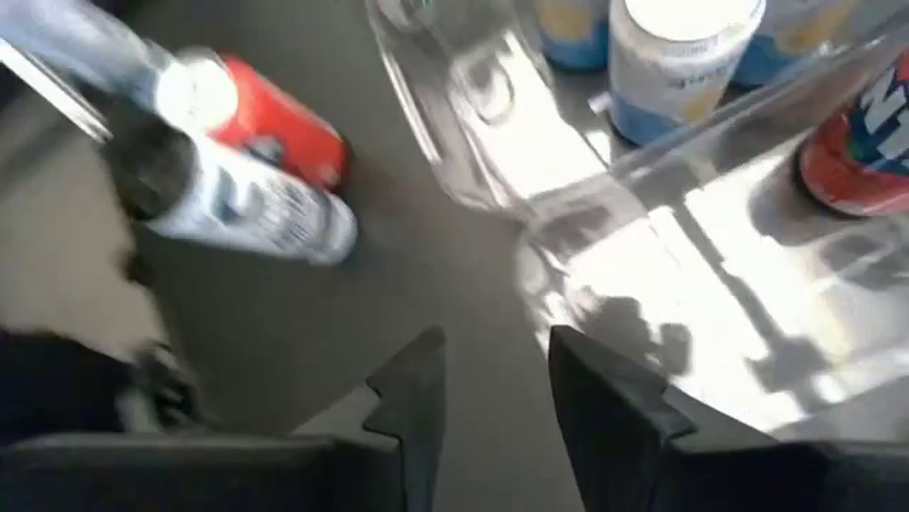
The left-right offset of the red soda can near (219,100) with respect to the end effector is 0.154 m left.
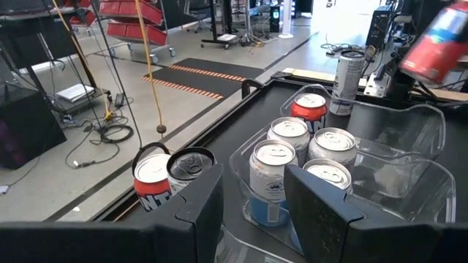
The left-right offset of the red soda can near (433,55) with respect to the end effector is 0.305 m right.
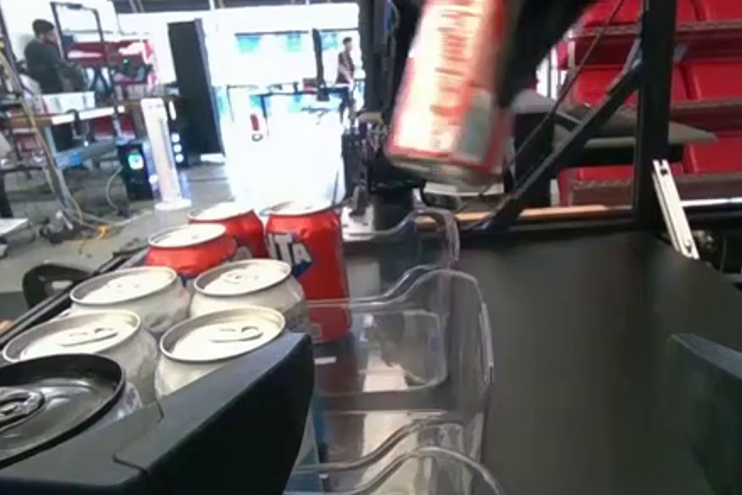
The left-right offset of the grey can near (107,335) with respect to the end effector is 0.173 m left.
